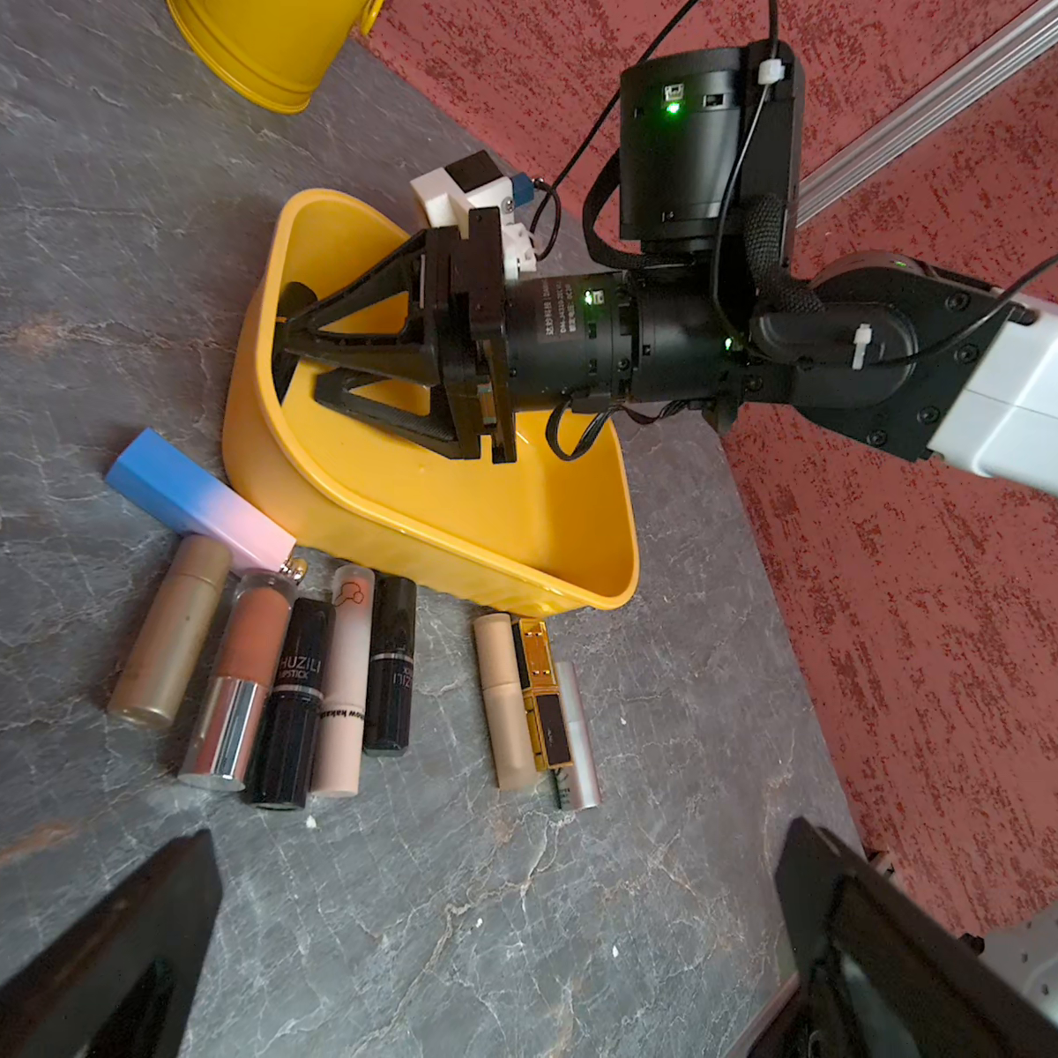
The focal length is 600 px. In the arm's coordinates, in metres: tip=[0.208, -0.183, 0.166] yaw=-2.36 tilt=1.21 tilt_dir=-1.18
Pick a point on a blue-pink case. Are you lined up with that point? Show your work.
Blue-pink case: pixel (199, 499)
Where the gripper would land, going straight down: (147, 900)
Gap right in the image ~ -0.025 m (measured parallel to the ground, though from here the point appears right of the landing spot)
Gap up in the image ~ 0.126 m
Image right, in the arm's axes = (cos(yaw), sin(yaw)) = (cos(-2.36), sin(-2.36)) = (-0.710, -0.704)
Image up, in the arm's axes = (-sin(yaw), cos(yaw)) = (0.704, -0.710)
Move = gap right * image right + gap up * image up = -0.025 * (-0.710, -0.704) + 0.126 * (0.704, -0.710) = (0.106, -0.072) m
Goal = tip + move = (0.208, -0.183) + (0.106, -0.072) = (0.314, -0.255) m
Distance to move = sqrt(0.106**2 + (-0.072)**2) = 0.128 m
Lined up (within 0.02 m)? 0.128 >= 0.02, so no
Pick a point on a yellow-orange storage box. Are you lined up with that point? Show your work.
Yellow-orange storage box: pixel (437, 540)
Where the gripper would land, going straight down: (147, 900)
Gap right in the image ~ 0.059 m
Gap up in the image ~ 0.125 m
Image right, in the arm's axes = (cos(yaw), sin(yaw)) = (cos(-2.36), sin(-2.36)) = (-0.710, -0.704)
Image up, in the arm's axes = (-sin(yaw), cos(yaw)) = (0.704, -0.710)
Move = gap right * image right + gap up * image up = 0.059 * (-0.710, -0.704) + 0.125 * (0.704, -0.710) = (0.046, -0.130) m
Goal = tip + move = (0.208, -0.183) + (0.046, -0.130) = (0.254, -0.313) m
Distance to move = sqrt(0.046**2 + (-0.130)**2) = 0.138 m
Lined up (within 0.02 m)? 0.138 >= 0.02, so no
